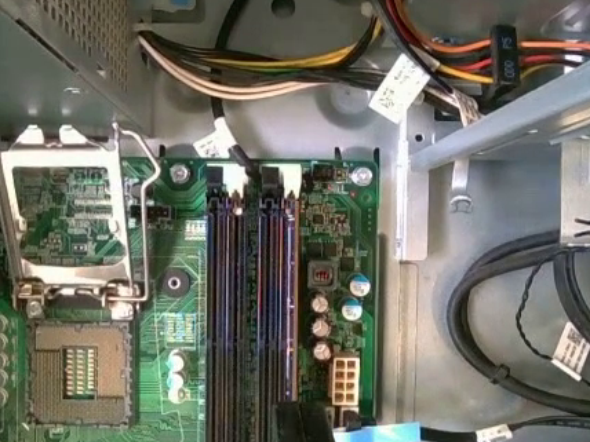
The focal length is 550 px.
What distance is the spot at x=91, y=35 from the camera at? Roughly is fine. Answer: I'd say 14 cm.
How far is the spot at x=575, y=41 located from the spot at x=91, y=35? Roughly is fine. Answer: Estimated: 17 cm.
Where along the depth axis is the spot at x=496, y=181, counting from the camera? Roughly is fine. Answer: Looks like 24 cm.
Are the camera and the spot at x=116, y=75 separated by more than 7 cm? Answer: Yes.
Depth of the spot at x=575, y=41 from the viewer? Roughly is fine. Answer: Approximately 21 cm.
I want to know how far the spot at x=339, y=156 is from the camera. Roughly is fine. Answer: The spot at x=339, y=156 sits about 23 cm away.
